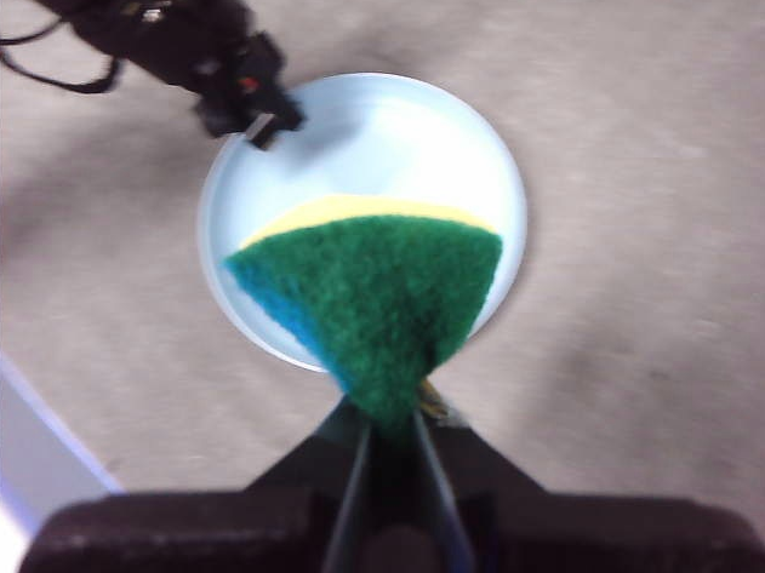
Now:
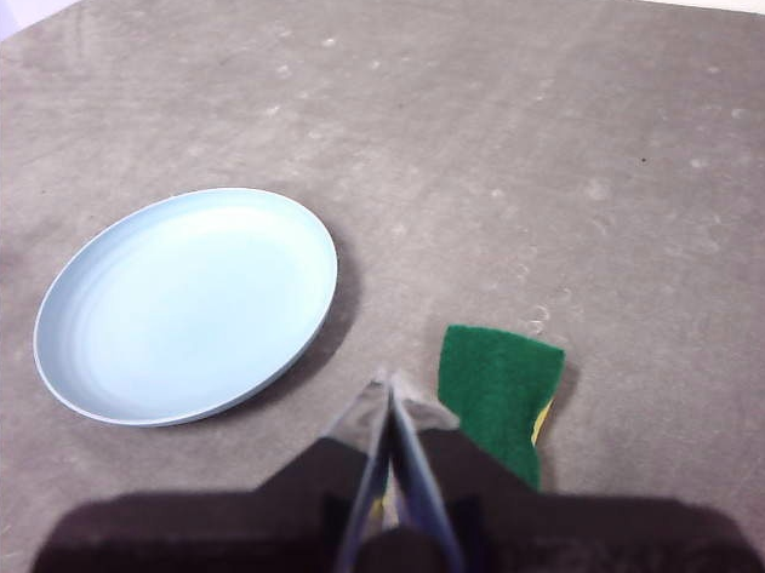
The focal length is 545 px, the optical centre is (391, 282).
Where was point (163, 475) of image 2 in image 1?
[332, 409]
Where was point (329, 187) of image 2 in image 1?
[502, 103]
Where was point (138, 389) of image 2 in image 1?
hidden
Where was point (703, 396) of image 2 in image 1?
out of view
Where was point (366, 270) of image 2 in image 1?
[538, 224]
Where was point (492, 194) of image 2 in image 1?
[689, 152]
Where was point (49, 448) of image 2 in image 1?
[222, 359]
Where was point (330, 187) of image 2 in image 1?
[503, 104]
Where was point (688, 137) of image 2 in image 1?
out of view
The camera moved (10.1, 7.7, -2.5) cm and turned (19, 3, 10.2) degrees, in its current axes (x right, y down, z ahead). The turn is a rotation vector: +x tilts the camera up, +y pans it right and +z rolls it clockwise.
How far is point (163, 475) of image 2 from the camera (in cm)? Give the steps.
Same point in image 1: (332, 409)
Lens distortion: small
Corrected for the turn = (332, 409) rotated by (-19, -3, -10.2) degrees = (337, 638)
Parallax in x = 337 - 163 = 174 px
Pixels from centre = 337 - 391 = -54 px
Depth = (focal length * move right - pixels from centre * move ahead) / parallax = (545 * 10.1 - (-54) * (-2.5)) / 174 = (5504.5 - 135) / 174 = 5369.5 / 174 = 30.9 cm
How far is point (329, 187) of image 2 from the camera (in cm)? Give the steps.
Same point in image 1: (502, 103)
Lens distortion: small
Corrected for the turn = (502, 103) rotated by (-19, -3, -10.2) degrees = (452, 276)
Parallax in x = 452 - 329 = 123 px
Pixels from centre = 452 - 391 = 61 px
Depth = (focal length * move right - pixels from centre * move ahead) / parallax = (545 * 10.1 - 61 * (-2.5)) / 123 = (5504.5 - (-152.5)) / 123 = 5657 / 123 = 46.0 cm
